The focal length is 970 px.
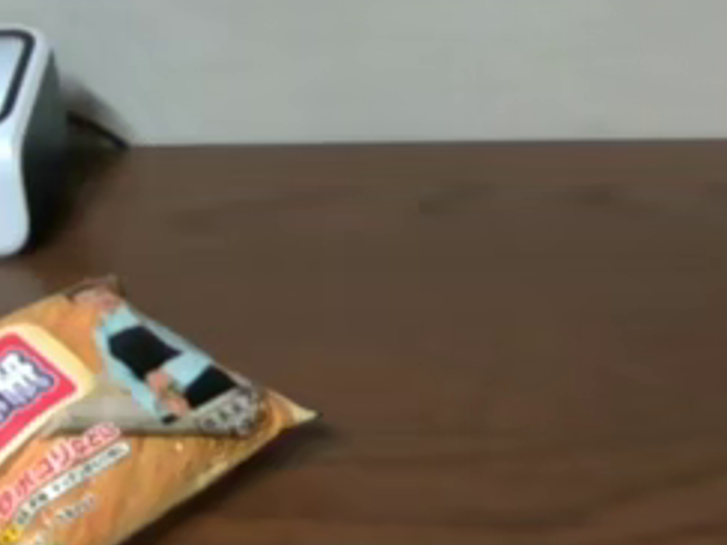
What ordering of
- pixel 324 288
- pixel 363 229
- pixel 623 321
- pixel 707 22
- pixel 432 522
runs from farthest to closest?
pixel 707 22, pixel 363 229, pixel 324 288, pixel 623 321, pixel 432 522

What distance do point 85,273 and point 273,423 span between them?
0.640 ft

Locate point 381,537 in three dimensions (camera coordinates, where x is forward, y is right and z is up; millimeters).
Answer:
(325, 7, -89)

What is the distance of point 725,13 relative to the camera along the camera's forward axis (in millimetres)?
575

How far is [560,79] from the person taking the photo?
23.57 inches

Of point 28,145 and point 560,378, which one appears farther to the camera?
point 28,145

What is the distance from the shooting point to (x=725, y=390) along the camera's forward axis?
38.2cm

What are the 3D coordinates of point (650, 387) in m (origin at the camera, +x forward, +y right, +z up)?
(0.385, 0.116, -0.046)

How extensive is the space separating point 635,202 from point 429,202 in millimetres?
114

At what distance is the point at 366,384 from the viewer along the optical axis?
0.40m

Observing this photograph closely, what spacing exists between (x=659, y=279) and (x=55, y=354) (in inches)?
10.86

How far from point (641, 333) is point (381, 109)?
258mm

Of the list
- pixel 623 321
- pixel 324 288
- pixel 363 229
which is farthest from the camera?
pixel 363 229

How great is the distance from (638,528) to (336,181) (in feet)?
1.01

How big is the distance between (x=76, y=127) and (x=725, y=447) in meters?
0.45

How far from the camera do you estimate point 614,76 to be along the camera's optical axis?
1.955 ft

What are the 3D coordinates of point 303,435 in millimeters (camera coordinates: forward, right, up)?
(375, -22, -63)

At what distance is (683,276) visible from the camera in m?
0.46

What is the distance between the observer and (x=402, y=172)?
22.75 inches

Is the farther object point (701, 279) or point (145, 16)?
point (145, 16)

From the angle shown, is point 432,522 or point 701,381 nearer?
point 432,522

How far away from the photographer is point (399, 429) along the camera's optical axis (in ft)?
1.22

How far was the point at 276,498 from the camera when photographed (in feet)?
1.14
